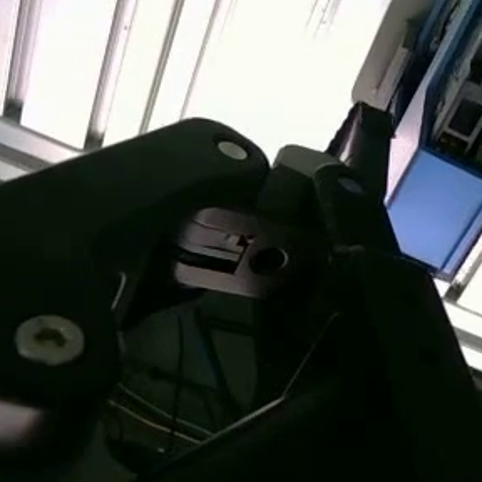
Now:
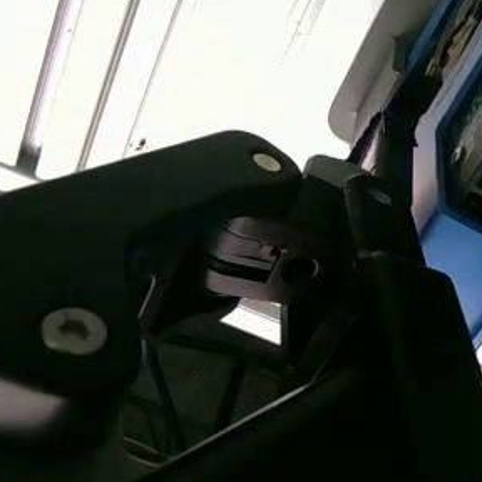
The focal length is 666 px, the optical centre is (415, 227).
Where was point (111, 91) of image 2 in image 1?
[162, 80]
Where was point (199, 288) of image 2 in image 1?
on the gripper
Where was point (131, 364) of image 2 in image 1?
on the gripper
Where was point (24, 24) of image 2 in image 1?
[87, 24]
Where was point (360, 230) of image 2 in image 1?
moved
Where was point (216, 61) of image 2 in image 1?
[252, 49]
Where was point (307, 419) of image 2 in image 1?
on the gripper
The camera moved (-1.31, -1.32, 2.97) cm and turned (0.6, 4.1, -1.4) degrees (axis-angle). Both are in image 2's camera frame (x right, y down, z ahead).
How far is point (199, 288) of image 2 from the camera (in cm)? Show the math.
In image 1: it moves with the camera, so can't triangulate
Estimated depth ≈ 10.7 cm
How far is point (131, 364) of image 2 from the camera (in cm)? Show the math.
In image 1: it moves with the camera, so can't triangulate
Estimated depth ≈ 6.5 cm
